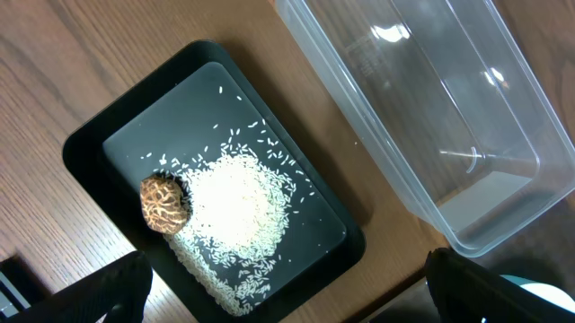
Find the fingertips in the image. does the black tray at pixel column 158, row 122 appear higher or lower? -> The black tray at pixel column 158, row 122 is higher in the image.
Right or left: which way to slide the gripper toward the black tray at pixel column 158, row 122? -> Hmm, left.
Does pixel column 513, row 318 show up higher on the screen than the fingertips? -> No.
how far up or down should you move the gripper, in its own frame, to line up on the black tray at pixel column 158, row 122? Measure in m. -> Move 0.027 m down.
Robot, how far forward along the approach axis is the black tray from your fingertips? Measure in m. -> Approximately 0.228 m.
